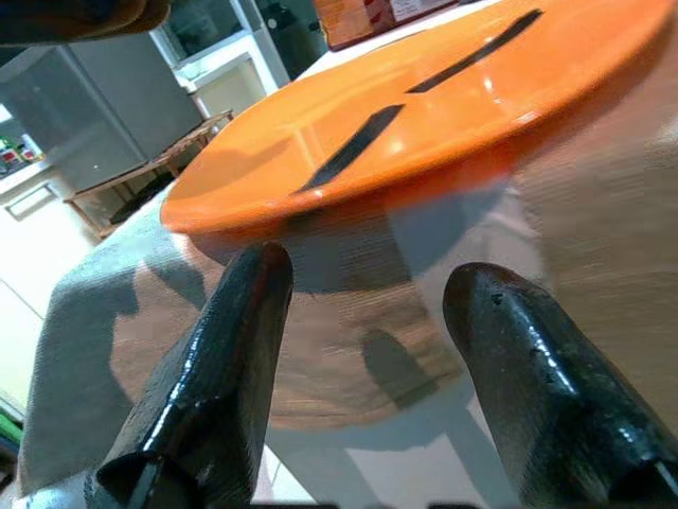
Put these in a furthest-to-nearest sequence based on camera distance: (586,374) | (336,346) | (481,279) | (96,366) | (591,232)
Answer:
(96,366) → (336,346) → (591,232) → (481,279) → (586,374)

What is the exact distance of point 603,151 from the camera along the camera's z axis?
4.24 inches

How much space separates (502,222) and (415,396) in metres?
0.086

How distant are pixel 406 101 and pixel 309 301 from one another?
0.109 m

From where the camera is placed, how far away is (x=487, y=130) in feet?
0.361

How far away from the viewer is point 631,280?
121mm

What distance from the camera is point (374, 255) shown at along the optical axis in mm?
136

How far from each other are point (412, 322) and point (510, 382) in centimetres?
7.3

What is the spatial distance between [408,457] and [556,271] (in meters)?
0.186

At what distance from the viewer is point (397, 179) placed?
115 millimetres

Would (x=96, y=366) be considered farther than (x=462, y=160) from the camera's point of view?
Yes

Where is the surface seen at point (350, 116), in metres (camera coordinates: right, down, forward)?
(0.006, -0.070, 0.222)

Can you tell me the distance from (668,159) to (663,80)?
0.038m

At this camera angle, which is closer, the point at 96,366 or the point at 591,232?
the point at 591,232

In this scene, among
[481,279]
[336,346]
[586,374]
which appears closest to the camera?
[586,374]

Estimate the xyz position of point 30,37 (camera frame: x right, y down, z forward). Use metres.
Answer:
(-0.100, -0.068, 0.137)

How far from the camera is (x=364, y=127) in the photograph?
0.627ft

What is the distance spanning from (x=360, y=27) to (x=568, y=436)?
0.549 meters

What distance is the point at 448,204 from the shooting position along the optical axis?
0.403ft

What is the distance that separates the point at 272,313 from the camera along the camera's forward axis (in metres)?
0.083

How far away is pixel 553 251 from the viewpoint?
0.121 meters

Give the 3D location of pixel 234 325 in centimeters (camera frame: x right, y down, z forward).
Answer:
(-1.6, 1.2, 6.7)

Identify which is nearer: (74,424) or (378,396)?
(378,396)
